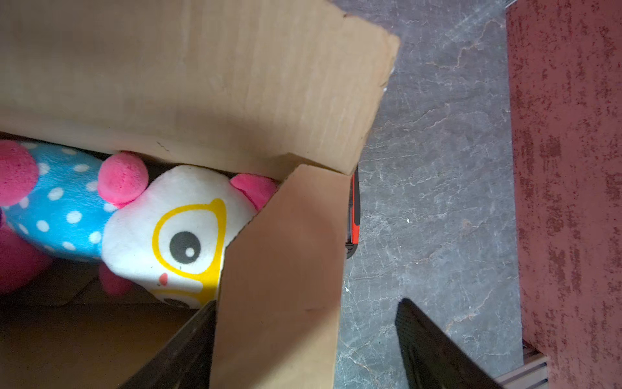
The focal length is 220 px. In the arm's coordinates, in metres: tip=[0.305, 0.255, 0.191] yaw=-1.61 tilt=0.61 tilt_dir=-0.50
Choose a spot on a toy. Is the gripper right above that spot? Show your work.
Toy: at (161, 229)
Where the gripper would land: (260, 243)
Error right in the image ≈ -0.076 m
Error up in the image ≈ 0.029 m
Image right, in the arm's axes = (cos(yaw), sin(yaw)) = (cos(-1.61), sin(-1.61)) = (-0.039, -0.999)
Image up, in the arm's axes = (-sin(yaw), cos(yaw)) = (0.999, -0.039)
Move = error right × image right + error up × image up = -0.076 × (-0.039, -0.999) + 0.029 × (0.999, -0.039) = (0.032, 0.075) m
Target = tip + move = (0.305, 0.255) + (0.032, 0.075) = (0.337, 0.330) m
Length of the move = √(0.032² + 0.075²) = 0.082 m
Lined up (within 0.02 m)? 0.082 ≥ 0.02, so no
